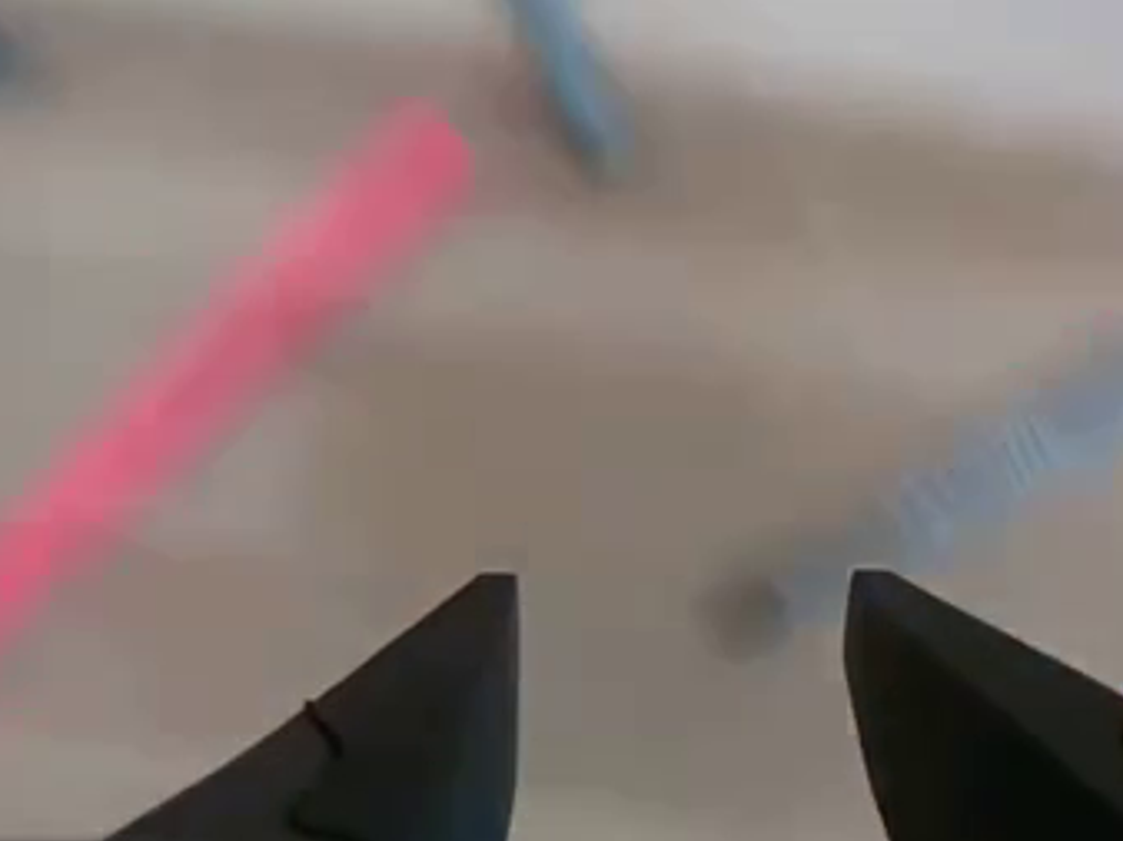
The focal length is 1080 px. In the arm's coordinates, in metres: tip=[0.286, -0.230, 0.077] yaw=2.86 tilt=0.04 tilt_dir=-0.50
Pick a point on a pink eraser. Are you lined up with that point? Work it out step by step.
Pink eraser: pixel (350, 240)
Where the gripper would land: (666, 386)
Gap right in the image ≈ -0.053 m
Gap up in the image ≈ 0.026 m
Image right, in the arm's axes = (cos(yaw), sin(yaw)) = (cos(2.86), sin(2.86)) = (-0.961, 0.278)
Image up, in the arm's axes = (-sin(yaw), cos(yaw)) = (-0.278, -0.961)
Move = gap right * image right + gap up * image up = -0.053 * (-0.961, 0.278) + 0.026 * (-0.278, -0.961) = (0.044, -0.040) m
Goal = tip + move = (0.286, -0.230) + (0.044, -0.040) = (0.330, -0.270) m
Length of the move = sqrt(0.044^2 + (-0.040)^2) = 0.059 m
Lined up (within 0.02 m)? 0.059 >= 0.02, so no
